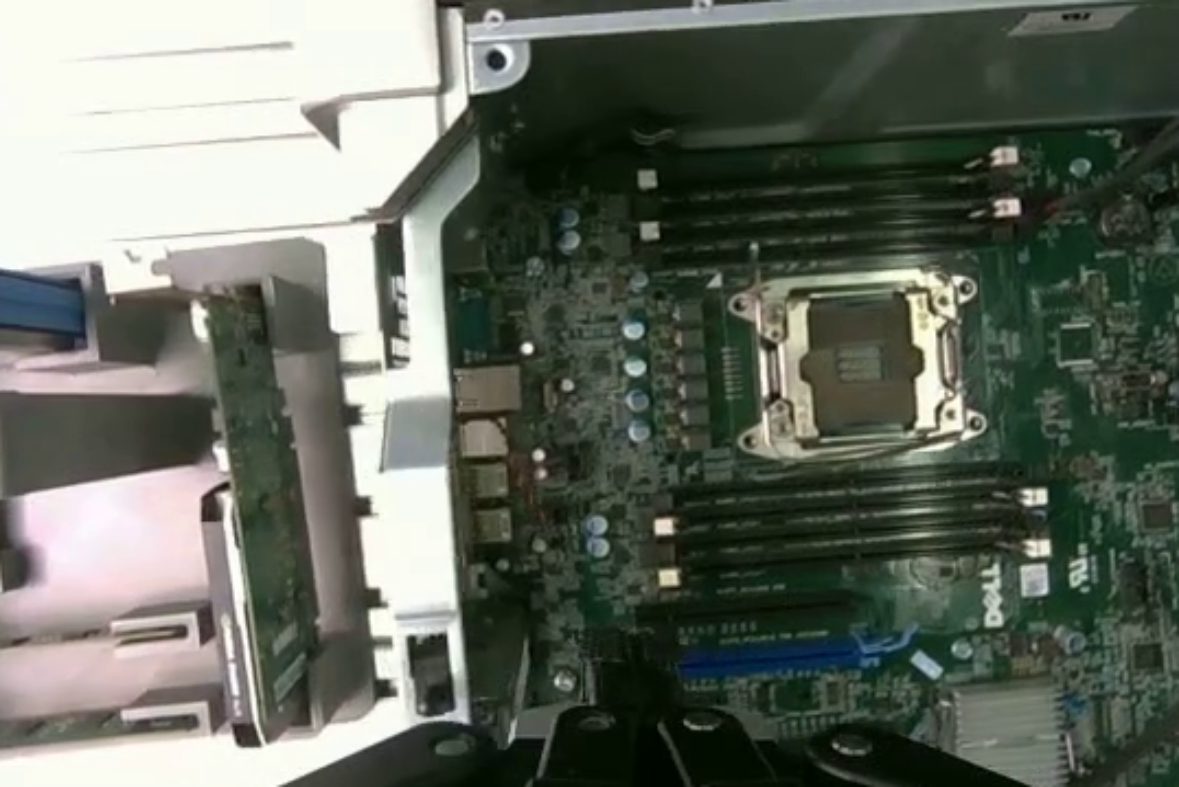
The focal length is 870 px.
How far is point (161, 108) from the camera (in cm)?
36.9
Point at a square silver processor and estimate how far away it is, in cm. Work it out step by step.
Position in the image: (855, 347)
Edge pixels: (759, 371), (958, 358)
Apparent size = √((958 - 759)² + (371 - 358)²) = 199 px
Actual size ≈ 8.2 cm
Depth = focal length × actual size / apparent size = 870 × 8.2 / 199 = 35.8 cm
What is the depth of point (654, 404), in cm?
35.3
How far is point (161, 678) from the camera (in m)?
0.361
